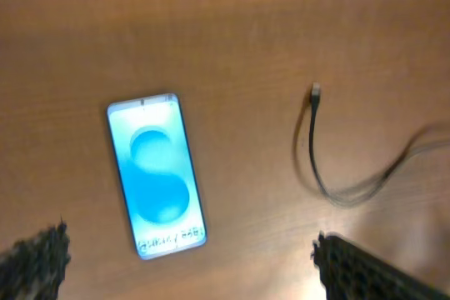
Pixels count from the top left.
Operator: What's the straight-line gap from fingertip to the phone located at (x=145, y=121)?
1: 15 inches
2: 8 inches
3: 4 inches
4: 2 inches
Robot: 2
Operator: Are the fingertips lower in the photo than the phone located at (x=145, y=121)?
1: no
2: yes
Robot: 2
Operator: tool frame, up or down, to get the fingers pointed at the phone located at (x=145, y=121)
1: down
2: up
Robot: 1
